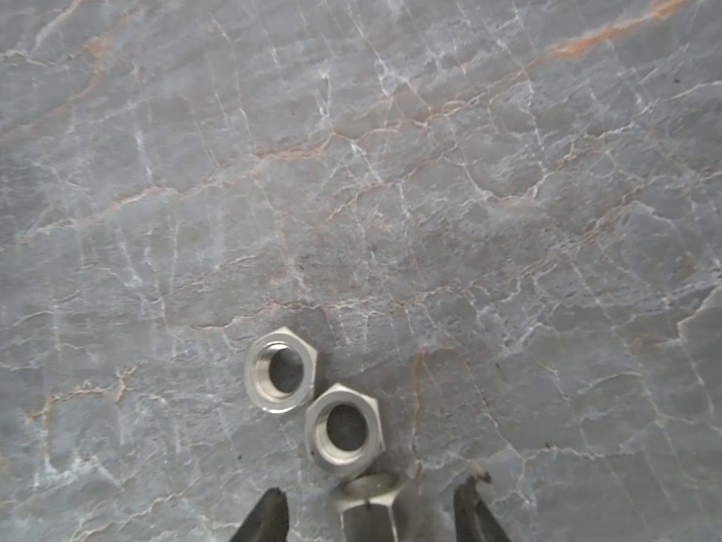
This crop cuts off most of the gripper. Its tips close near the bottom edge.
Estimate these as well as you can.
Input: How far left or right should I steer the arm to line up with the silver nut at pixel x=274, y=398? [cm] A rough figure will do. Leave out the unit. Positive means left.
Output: 3
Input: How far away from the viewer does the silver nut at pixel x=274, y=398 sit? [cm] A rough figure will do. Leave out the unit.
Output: 12
